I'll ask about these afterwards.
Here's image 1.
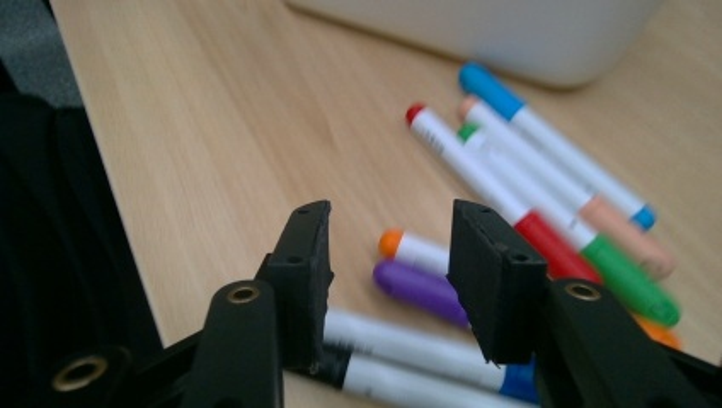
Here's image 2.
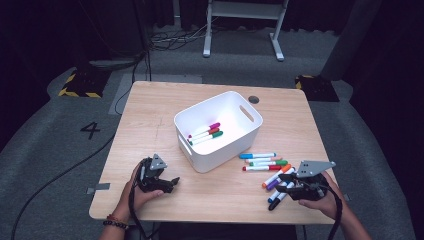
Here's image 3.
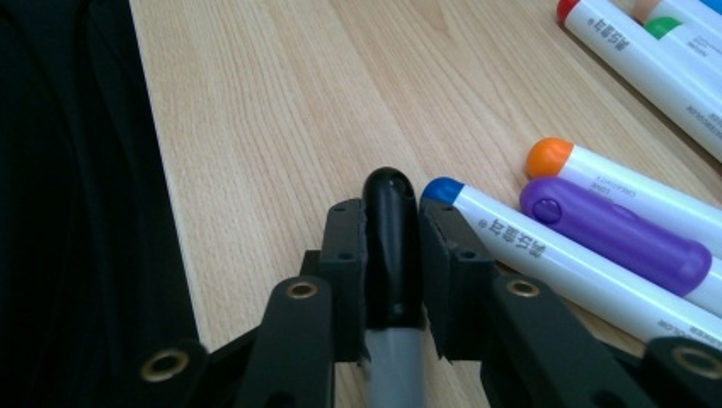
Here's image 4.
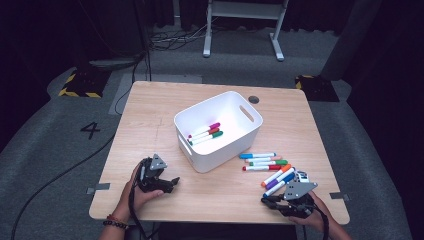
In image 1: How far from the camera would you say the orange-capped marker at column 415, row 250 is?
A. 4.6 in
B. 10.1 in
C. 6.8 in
C
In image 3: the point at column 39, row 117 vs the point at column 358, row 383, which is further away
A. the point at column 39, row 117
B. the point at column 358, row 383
A
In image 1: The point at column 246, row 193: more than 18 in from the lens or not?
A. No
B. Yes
A
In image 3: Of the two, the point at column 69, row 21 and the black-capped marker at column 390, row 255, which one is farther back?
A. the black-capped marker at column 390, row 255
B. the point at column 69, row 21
B
